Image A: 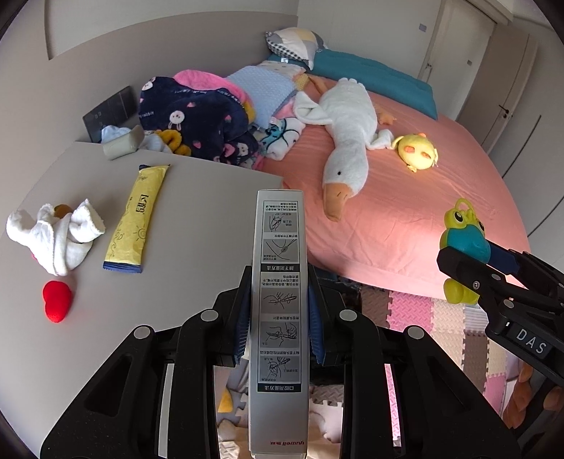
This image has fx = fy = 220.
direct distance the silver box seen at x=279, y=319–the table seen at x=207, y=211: 0.18 m
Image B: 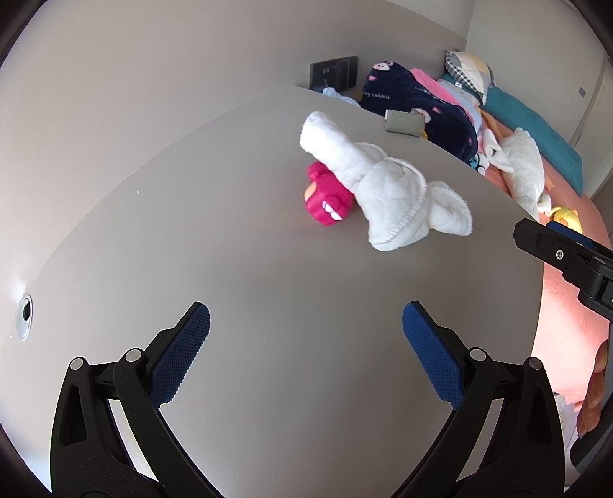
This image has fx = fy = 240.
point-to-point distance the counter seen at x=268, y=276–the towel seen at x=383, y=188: 0.10 m
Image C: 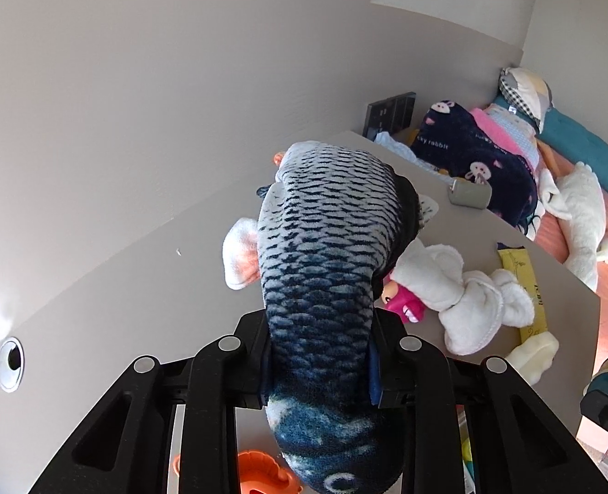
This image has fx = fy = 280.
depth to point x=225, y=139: 0.29 m
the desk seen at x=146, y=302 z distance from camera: 0.23 m
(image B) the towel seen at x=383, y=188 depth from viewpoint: 0.14 m
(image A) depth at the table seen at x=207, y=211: 0.24 m
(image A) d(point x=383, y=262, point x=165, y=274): 0.81 m
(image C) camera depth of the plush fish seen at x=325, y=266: 0.09 m
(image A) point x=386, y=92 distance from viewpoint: 1.33 m
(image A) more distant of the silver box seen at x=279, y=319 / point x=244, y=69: point x=244, y=69
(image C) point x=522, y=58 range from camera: 1.55 m
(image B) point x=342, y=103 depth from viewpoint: 0.34 m
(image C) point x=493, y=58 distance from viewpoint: 0.84 m
